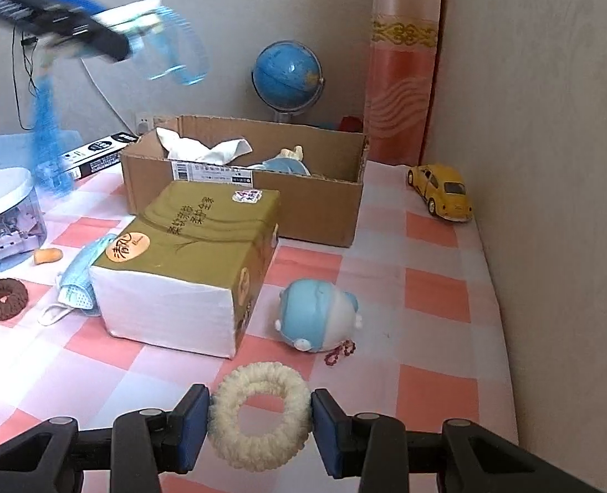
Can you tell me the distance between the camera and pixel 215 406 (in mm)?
133

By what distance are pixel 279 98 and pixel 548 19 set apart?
0.941 m

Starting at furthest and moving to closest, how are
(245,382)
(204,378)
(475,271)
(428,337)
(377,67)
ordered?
(377,67) → (475,271) → (428,337) → (204,378) → (245,382)

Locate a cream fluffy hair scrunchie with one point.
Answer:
[260, 422]

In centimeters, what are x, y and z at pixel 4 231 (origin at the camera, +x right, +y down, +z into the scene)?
(-26.6, -2.2, 30.1)

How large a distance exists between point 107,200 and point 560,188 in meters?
0.438

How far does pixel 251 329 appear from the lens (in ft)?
0.894

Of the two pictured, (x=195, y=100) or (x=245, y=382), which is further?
(x=195, y=100)

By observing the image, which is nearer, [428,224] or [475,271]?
[475,271]

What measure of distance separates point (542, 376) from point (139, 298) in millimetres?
253

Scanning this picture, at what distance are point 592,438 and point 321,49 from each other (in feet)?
4.195

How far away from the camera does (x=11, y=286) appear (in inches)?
10.76

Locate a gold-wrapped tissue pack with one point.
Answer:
(192,259)

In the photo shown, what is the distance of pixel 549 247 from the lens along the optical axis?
0.827 feet

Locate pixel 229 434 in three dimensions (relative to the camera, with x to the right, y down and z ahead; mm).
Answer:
(-24, 62, 125)

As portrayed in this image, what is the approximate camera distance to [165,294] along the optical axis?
0.226 metres

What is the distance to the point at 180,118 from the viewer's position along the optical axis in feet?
1.518

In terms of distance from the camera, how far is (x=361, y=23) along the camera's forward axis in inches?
44.96

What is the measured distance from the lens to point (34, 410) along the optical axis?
0.195 meters
